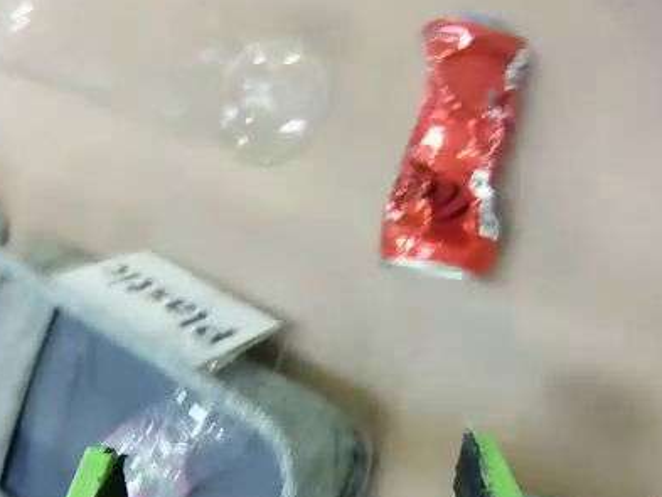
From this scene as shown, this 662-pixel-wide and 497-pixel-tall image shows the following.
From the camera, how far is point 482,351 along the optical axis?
0.296m

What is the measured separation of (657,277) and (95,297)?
281 mm

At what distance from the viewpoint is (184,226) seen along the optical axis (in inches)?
14.59

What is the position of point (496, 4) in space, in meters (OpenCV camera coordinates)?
(0.091, -0.133, 0.308)

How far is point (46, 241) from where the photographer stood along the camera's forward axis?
411 millimetres

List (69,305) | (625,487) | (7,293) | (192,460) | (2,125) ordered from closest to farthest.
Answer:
(625,487), (69,305), (192,460), (7,293), (2,125)

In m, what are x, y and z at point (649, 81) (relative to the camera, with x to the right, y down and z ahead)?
(0.162, -0.086, 0.275)

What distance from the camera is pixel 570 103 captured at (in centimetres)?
29.0

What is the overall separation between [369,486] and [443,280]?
0.115 metres

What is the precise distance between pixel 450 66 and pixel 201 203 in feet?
0.572

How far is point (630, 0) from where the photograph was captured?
28.1 cm

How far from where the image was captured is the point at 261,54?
14.15 inches

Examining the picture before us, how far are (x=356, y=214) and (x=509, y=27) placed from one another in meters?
0.132

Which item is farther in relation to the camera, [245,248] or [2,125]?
[2,125]

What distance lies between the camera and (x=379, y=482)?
30.8cm

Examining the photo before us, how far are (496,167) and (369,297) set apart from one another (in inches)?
3.75

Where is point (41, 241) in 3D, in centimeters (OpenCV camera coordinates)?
(-21.0, -0.7, 41.2)

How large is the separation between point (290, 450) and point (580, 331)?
0.151m

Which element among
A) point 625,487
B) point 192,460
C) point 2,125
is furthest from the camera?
point 2,125

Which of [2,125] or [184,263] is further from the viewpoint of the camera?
[2,125]

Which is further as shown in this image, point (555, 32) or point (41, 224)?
point (41, 224)

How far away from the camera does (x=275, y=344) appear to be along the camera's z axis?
33.7 centimetres

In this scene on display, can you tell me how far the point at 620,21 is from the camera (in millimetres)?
282
